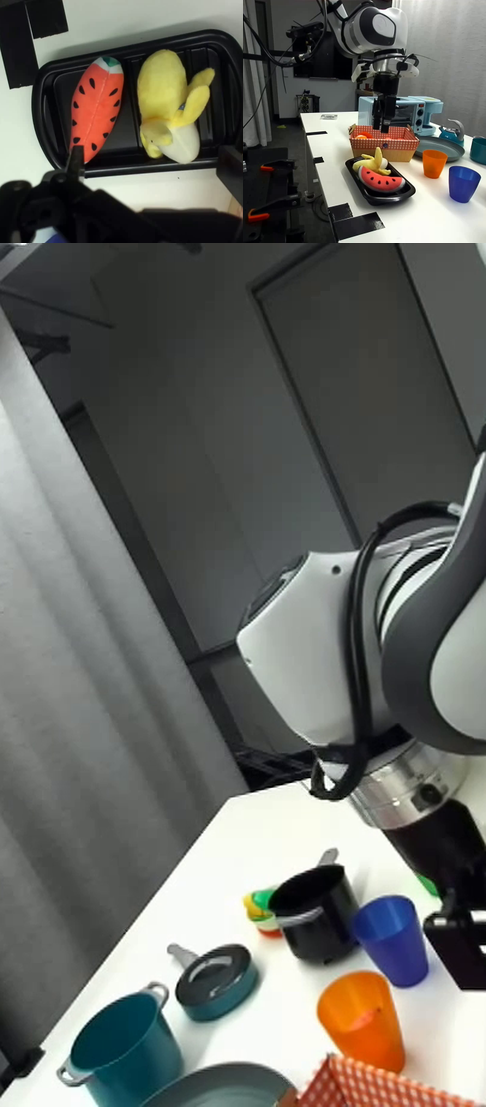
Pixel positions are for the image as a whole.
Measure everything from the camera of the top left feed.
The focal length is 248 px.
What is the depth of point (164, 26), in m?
0.293
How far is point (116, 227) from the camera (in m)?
0.080
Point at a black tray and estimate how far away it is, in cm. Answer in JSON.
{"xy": [122, 135], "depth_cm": 33.0}
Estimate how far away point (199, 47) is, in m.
0.281
